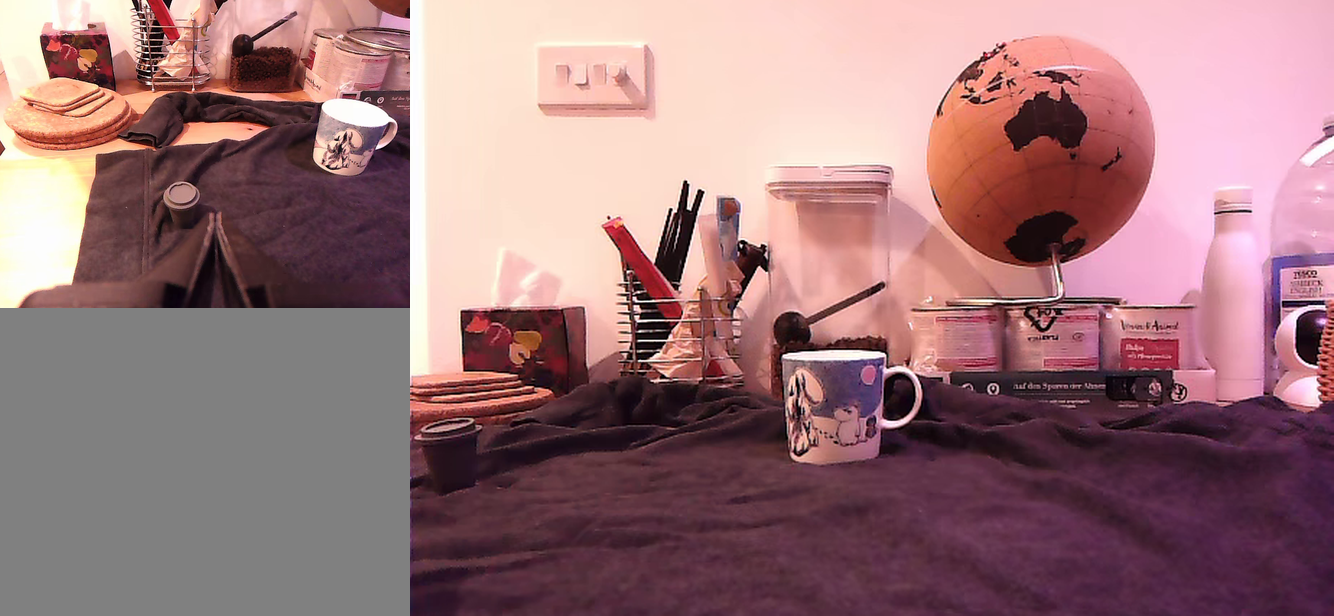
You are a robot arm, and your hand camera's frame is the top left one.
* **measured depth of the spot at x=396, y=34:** 66 cm
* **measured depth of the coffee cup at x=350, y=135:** 39 cm
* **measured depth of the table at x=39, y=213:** 34 cm
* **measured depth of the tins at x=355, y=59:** 54 cm
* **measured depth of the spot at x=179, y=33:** 61 cm
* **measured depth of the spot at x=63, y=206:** 35 cm
